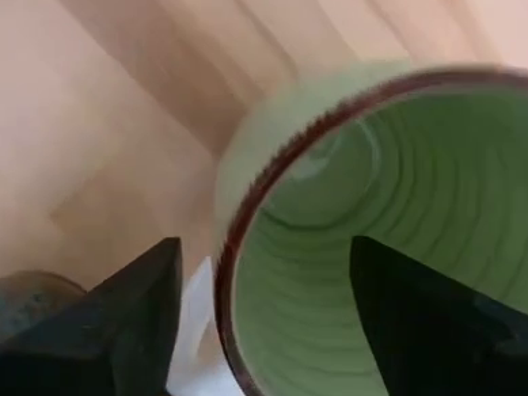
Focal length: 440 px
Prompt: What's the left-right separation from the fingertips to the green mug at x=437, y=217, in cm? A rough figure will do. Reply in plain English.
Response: To be in line with the green mug at x=437, y=217, the fingertips should slide 5 cm to the right.

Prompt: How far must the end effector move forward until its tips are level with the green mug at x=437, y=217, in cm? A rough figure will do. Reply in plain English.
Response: The approach-axis offset between the TCP and the green mug at x=437, y=217 is 2 cm.

